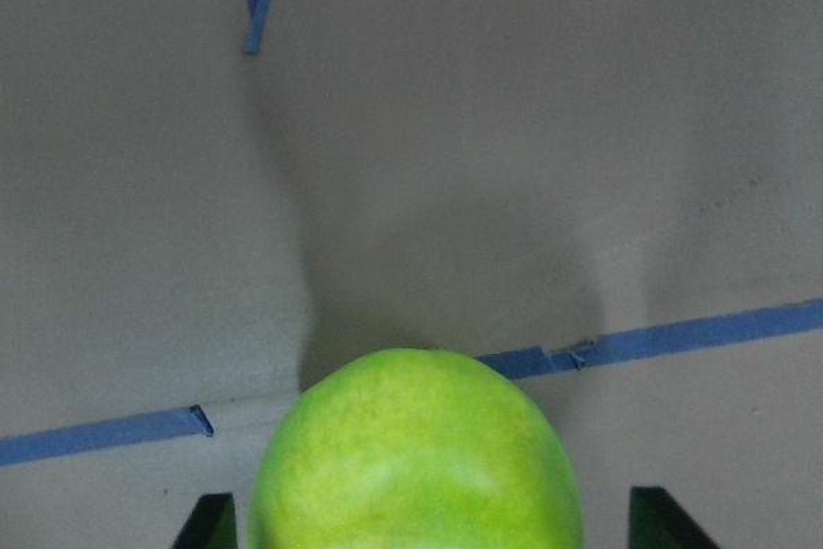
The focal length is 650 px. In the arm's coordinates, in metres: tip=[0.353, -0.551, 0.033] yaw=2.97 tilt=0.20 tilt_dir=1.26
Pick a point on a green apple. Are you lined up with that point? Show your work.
Green apple: at (415, 484)
Where the gripper would land: (427, 505)
Offset right in the image: about -0.003 m
Offset up in the image: about 0.023 m
Image right, in the arm's axes = (cos(yaw), sin(yaw)) = (cos(2.97), sin(2.97)) = (-0.985, 0.171)
Image up, in the arm's axes = (-sin(yaw), cos(yaw)) = (-0.171, -0.985)
Move = offset right * image right + offset up * image up = -0.003 * (-0.985, 0.171) + 0.023 * (-0.171, -0.985) = (-0.001, -0.023) m
Target = tip + move = (0.353, -0.551) + (-0.001, -0.023) = (0.352, -0.574) m
Distance to move = sqrt((-0.001)^2 + (-0.023)^2) = 0.023 m
Lined up (within 0.02 m)? 0.023 >= 0.02, so no
